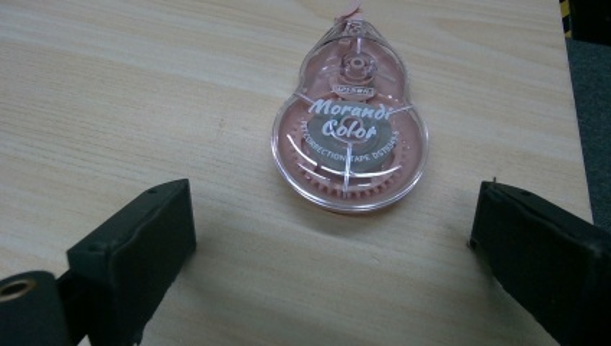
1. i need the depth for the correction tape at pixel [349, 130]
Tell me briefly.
That's 0.102 m.
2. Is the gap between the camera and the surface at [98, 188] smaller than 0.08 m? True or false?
False.
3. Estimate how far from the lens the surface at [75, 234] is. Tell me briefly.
The depth is 0.104 m.
